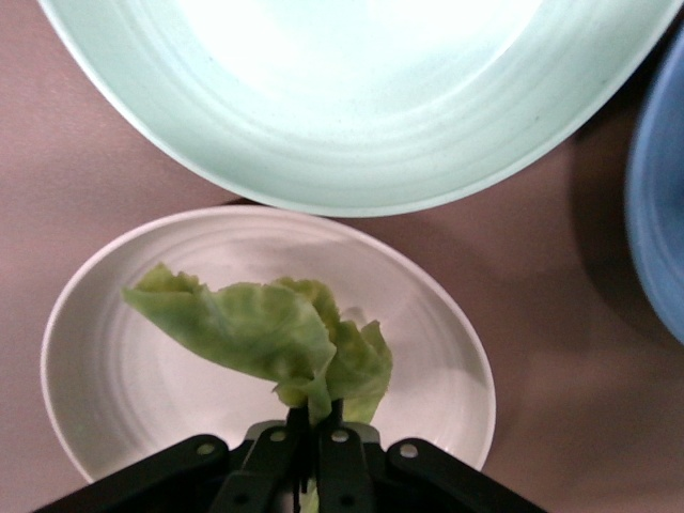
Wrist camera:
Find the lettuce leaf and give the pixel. (257, 332)
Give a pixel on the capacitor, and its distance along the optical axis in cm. There isn't a capacitor in this view.
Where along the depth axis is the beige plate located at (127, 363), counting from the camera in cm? 19 centimetres.
